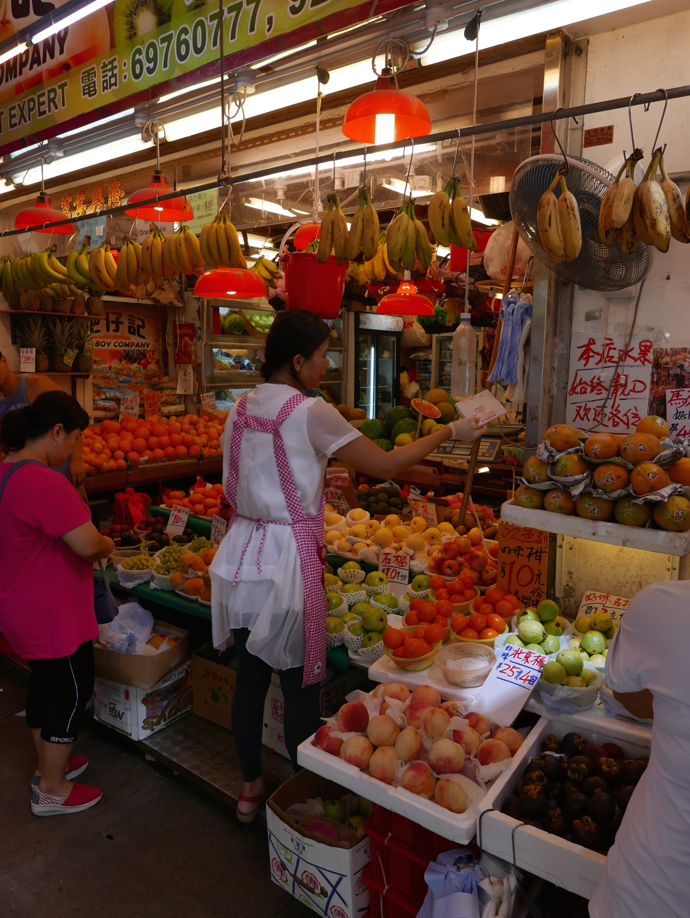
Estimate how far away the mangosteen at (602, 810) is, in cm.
172.2
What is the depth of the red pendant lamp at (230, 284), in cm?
330.5
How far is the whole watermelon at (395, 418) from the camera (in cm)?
649.2
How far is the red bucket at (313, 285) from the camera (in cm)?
285.4
